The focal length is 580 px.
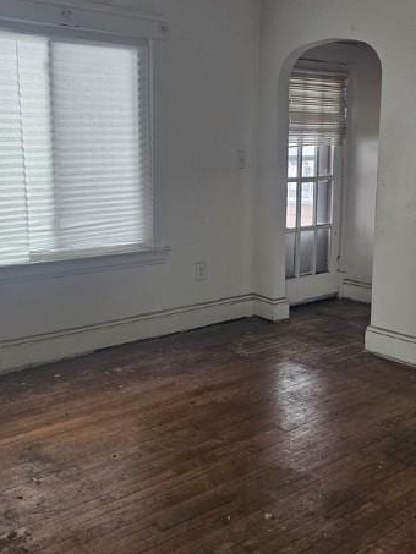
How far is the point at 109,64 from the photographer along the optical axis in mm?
3716

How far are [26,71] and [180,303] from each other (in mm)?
1973

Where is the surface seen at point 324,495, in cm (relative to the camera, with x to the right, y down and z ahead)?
(48, 89, 246)

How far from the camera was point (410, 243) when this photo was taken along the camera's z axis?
3695mm

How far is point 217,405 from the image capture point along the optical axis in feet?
10.7

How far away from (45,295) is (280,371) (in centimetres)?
157

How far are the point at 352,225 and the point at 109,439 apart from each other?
327 cm

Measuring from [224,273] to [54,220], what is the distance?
1.51 metres

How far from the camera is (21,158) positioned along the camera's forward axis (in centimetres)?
346

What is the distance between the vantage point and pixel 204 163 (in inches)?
170

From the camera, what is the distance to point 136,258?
4092 millimetres

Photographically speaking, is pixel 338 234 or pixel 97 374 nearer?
pixel 97 374

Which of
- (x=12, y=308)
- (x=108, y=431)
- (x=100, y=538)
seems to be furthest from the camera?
(x=12, y=308)

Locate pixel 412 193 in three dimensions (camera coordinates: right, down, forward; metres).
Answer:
(1.29, -0.53, 3.63)

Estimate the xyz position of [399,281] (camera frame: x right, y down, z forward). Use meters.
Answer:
(1.25, 0.03, 3.80)

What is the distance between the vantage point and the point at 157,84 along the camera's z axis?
3934 mm

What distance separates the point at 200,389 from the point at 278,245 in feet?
5.25

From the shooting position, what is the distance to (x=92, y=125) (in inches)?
146

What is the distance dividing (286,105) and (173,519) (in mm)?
3208

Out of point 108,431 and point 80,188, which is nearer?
point 108,431

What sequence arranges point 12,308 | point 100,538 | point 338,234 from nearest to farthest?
point 100,538, point 12,308, point 338,234

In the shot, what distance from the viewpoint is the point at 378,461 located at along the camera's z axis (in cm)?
270

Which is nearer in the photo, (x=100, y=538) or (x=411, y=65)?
(x=100, y=538)
